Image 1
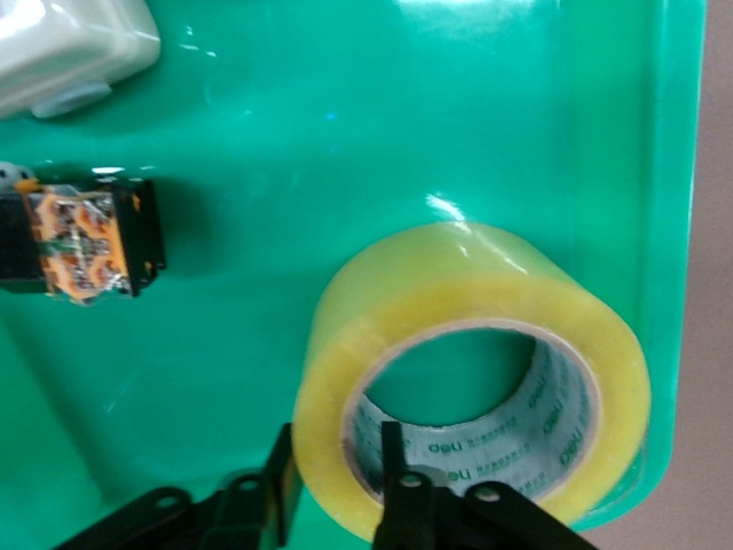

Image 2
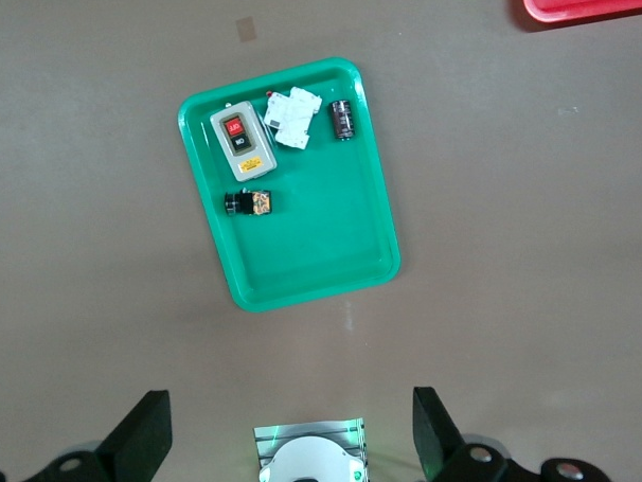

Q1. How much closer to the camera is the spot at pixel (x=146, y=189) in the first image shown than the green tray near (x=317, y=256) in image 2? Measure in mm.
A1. 502

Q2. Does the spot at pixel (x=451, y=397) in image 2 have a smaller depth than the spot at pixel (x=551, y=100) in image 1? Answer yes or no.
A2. No.

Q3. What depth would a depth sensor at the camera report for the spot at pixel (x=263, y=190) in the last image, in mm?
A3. 619

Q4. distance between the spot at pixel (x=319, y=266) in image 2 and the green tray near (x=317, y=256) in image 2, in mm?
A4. 16

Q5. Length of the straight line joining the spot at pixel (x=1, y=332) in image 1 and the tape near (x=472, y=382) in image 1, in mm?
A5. 179

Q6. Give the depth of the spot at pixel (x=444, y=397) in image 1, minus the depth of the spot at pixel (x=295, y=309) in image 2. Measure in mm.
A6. -479

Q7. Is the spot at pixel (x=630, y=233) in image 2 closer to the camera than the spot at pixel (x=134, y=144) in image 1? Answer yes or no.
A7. No.

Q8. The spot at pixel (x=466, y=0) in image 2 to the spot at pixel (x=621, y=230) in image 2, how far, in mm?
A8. 417

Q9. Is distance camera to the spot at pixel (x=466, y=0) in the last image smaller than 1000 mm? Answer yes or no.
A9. Yes.

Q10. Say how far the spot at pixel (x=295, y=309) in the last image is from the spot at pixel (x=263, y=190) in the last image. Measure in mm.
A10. 198

